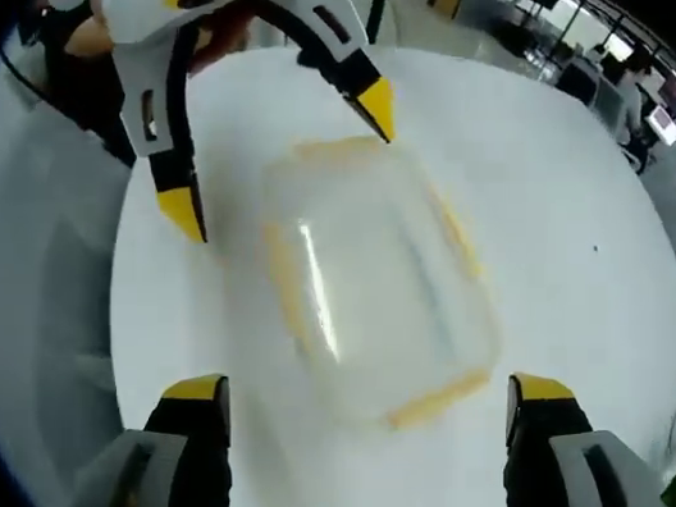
If I'm looking through this camera, how far away is the spot at pixel <240, 329> in metres?
0.193 m

Could you estimate how far the spot at pixel <520, 313> is from the camera in metres?
0.214 m

How far back from the lens is the spot at pixel <155, 114> in metres?
0.103 m

How much extra distance from the camera does the spot at pixel <401, 192> have compared with the spot at pixel <441, 302> in metres?
0.045 m

